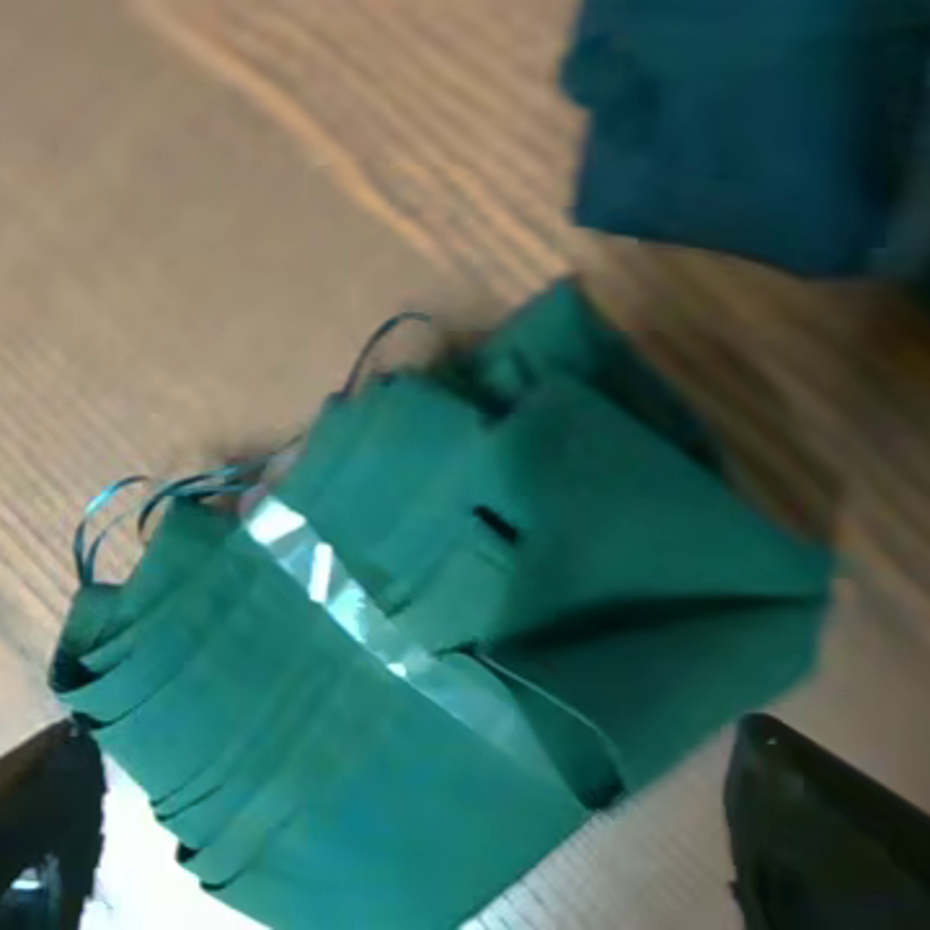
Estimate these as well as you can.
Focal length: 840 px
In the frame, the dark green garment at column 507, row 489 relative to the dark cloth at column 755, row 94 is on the left.
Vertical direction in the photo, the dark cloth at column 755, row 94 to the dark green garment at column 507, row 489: down.
